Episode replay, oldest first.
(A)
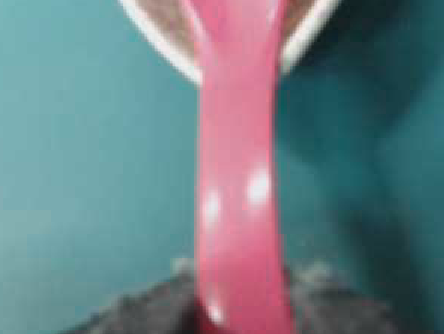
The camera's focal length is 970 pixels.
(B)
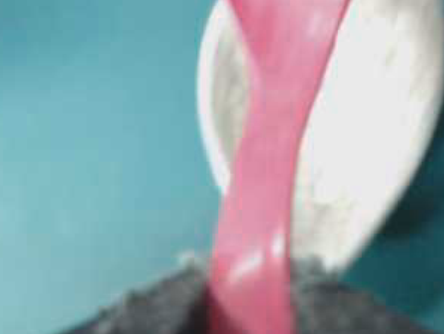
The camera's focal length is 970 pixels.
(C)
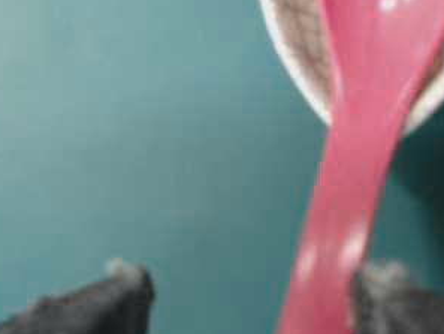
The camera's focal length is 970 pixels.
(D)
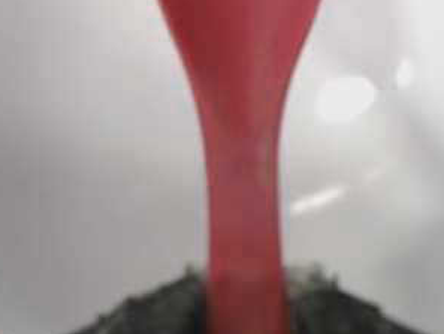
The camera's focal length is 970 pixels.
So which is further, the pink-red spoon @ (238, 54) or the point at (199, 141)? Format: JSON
{"result": "point at (199, 141)"}
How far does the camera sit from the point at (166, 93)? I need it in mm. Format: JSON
{"result_mm": 245}
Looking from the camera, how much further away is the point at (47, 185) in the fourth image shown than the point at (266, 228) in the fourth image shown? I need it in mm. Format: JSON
{"result_mm": 82}
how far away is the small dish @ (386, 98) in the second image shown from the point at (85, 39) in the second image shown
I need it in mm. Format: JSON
{"result_mm": 103}
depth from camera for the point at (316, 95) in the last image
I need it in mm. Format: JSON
{"result_mm": 241}
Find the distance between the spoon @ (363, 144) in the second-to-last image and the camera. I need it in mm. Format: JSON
{"result_mm": 199}
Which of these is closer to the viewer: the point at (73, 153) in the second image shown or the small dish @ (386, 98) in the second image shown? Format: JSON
{"result": "small dish @ (386, 98) in the second image shown"}
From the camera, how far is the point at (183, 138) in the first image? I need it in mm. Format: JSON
{"result_mm": 213}
